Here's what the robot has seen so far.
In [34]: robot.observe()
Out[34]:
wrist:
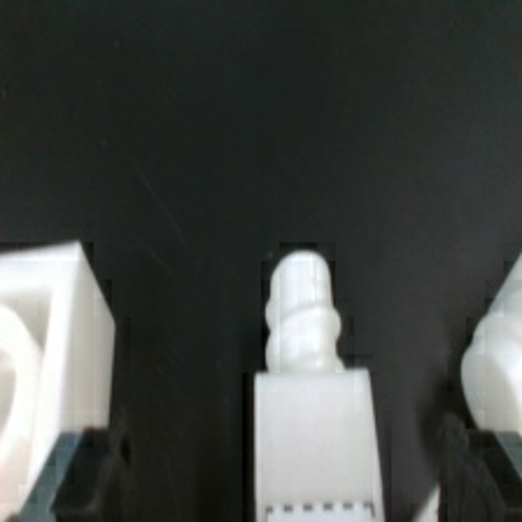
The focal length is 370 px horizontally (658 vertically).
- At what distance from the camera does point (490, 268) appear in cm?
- ~14.4 centimetres.
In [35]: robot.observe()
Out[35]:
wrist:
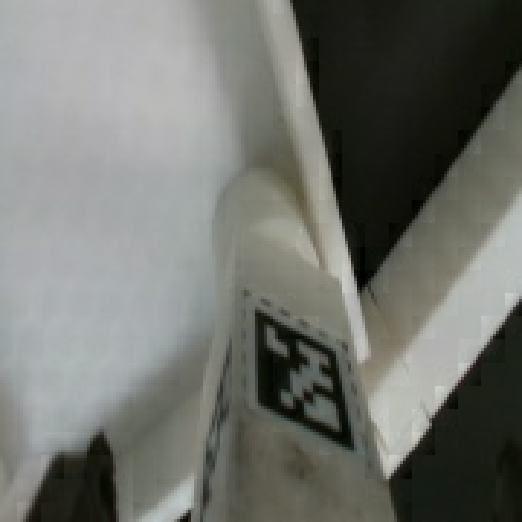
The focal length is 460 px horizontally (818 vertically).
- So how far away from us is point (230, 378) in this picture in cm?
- ~8.6 centimetres.
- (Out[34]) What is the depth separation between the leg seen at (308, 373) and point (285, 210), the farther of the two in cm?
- ~5.5 centimetres.
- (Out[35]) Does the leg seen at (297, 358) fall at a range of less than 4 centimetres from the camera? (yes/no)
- No.
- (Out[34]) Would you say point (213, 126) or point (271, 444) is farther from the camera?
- Point (213, 126).
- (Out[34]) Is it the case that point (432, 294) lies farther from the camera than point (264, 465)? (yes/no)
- Yes.
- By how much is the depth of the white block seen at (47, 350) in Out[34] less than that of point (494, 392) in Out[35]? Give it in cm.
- 10.2 centimetres.
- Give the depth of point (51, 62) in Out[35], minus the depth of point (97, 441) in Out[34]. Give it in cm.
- 5.7 centimetres.
